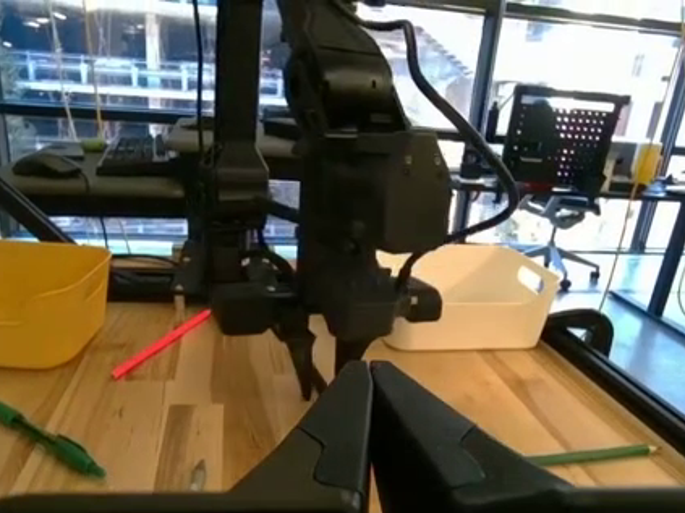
Q1. Where do I need to move, side to side and up and down, to be pointing at the green pencil?
A: 22.6 cm to the left; 20.6 cm up
B: 22.6 cm to the right; 20.6 cm down
C: 22.6 cm to the left; 20.6 cm down
D: 22.6 cm to the right; 20.6 cm up
A1. B: 22.6 cm to the right; 20.6 cm down

Q2. Check: the red stick lies to the left of the end effector?
A: No
B: Yes
A2. B: Yes

Q3. I need the approach-axis distance from the fingertips to the red stick.
A: 74.9 cm
B: 31.4 cm
C: 20.3 cm
D: 48.5 cm
A3. B: 31.4 cm

